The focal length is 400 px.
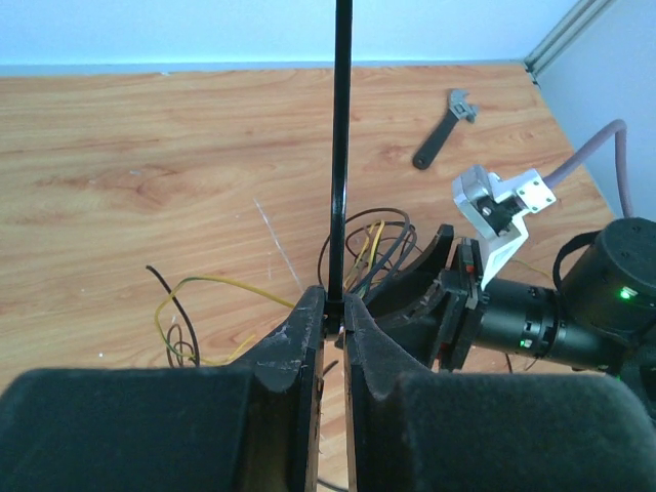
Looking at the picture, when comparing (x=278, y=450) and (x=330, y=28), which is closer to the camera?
(x=278, y=450)

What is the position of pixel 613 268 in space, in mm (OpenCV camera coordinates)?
(164, 11, 233)

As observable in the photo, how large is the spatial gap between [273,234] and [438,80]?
39.6 cm

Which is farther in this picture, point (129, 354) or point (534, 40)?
point (534, 40)

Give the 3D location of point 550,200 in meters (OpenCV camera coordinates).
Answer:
(0.132, -0.030, 0.242)

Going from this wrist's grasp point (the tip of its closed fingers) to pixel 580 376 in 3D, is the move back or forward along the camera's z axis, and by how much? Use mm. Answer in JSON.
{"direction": "back", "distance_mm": 115}

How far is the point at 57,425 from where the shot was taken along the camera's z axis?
31 mm

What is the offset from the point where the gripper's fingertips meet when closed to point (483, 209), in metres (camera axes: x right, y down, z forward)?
(0.097, -0.044, 0.110)

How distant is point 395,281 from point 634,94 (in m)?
0.605

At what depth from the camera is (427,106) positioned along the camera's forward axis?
1.978 ft

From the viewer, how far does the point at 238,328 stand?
1.268 ft

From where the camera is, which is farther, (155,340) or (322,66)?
(322,66)

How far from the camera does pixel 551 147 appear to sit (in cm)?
66.5

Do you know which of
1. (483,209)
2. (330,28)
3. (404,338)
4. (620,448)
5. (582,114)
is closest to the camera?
(620,448)

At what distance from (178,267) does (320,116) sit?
27.0 cm

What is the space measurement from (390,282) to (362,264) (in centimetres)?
10.8

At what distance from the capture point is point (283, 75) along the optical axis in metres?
0.531

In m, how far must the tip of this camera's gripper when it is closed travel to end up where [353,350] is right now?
0.059

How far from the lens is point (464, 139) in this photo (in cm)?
60.1

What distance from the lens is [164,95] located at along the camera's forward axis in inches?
18.13

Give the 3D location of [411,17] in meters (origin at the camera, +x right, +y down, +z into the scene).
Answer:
(0.111, -0.333, 0.570)

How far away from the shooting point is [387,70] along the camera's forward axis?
1.985 feet

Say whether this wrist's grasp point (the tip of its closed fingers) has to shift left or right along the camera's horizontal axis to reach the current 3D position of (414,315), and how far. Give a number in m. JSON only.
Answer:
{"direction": "right", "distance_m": 0.059}

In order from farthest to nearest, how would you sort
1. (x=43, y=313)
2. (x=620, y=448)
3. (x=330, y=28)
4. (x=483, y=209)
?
(x=330, y=28) > (x=43, y=313) > (x=483, y=209) > (x=620, y=448)

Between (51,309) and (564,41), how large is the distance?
2.874ft

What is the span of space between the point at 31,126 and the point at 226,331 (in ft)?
0.934

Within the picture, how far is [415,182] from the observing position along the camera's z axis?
535 mm
